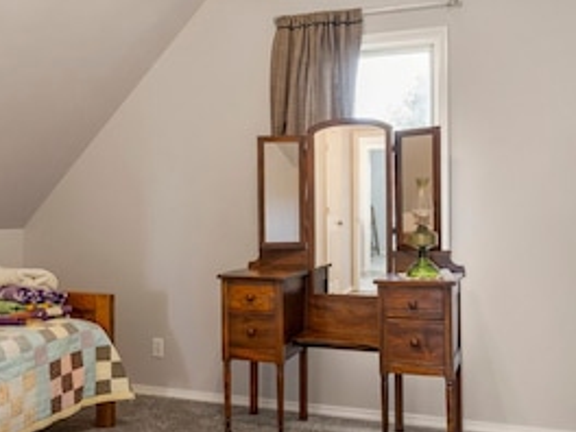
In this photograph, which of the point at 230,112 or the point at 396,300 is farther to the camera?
the point at 230,112

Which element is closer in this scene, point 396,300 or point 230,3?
point 396,300

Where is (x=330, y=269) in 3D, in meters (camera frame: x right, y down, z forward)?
(0.21, 0.27, 3.62)

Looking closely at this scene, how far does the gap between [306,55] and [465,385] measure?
183 centimetres

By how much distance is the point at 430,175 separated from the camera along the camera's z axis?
3.44 m

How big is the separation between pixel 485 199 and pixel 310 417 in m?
1.41

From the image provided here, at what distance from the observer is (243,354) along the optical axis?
329 centimetres

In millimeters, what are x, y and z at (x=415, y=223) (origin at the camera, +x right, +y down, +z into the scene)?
(600, 37, 3447)

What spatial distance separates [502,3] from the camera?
349 centimetres

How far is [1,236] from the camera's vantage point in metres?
4.29

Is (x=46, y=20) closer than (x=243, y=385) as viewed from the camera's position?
Yes

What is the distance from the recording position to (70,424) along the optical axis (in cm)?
347

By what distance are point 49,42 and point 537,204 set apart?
2.42 meters

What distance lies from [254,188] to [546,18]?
165cm

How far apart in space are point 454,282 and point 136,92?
7.00ft

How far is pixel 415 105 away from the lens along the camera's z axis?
12.0 feet

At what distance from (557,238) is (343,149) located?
1.08 meters

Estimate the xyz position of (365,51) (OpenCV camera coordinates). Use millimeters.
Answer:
(389, -849, 3697)

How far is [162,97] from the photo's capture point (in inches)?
159

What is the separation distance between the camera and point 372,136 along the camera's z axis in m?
3.53

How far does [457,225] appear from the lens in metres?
3.54
